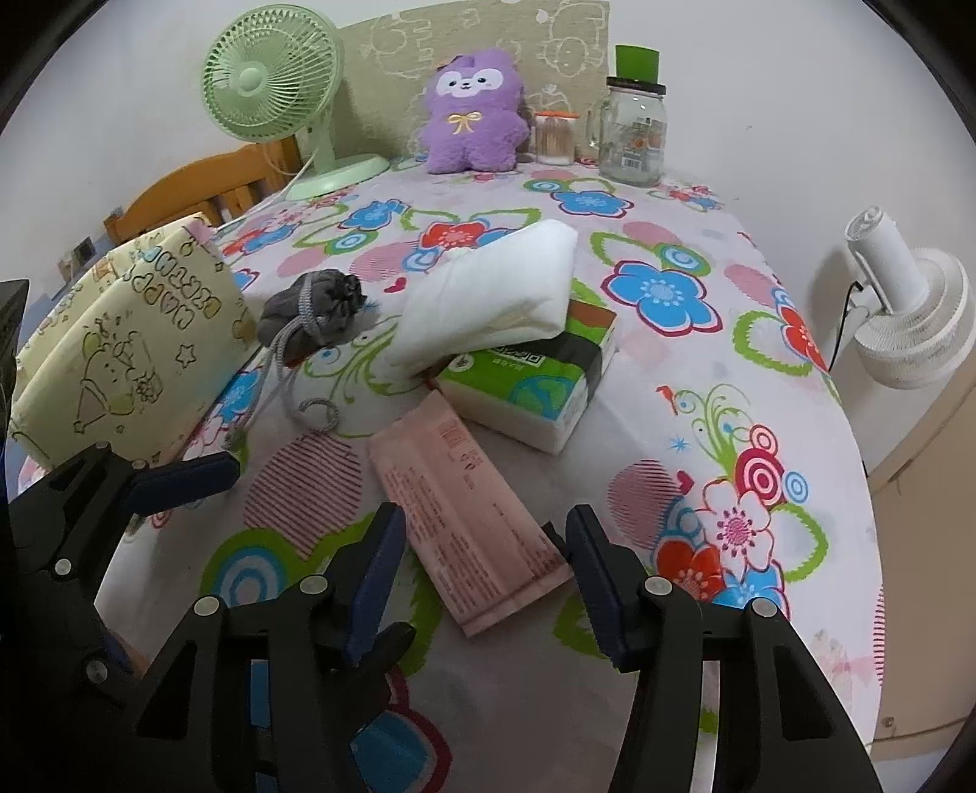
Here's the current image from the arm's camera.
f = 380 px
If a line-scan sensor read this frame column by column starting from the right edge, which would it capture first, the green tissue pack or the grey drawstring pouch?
the green tissue pack
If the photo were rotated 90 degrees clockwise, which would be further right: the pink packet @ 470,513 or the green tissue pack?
the green tissue pack
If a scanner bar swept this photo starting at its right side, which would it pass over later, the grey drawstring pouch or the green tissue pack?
the grey drawstring pouch
